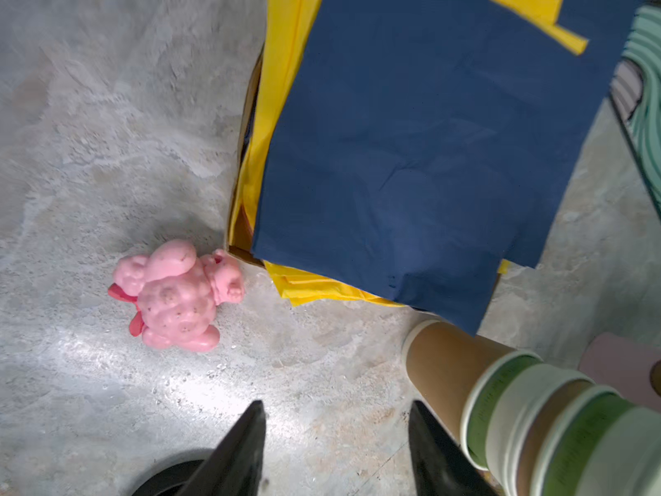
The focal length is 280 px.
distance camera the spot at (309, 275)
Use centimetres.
About 15.3 centimetres.
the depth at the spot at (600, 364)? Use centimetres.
About 38.1 centimetres.
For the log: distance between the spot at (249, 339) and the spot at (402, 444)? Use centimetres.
About 20.5 centimetres.
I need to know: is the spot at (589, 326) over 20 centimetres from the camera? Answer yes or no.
Yes.
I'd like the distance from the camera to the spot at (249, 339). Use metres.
About 0.215 metres.
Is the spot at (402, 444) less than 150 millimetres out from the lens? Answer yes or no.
No.
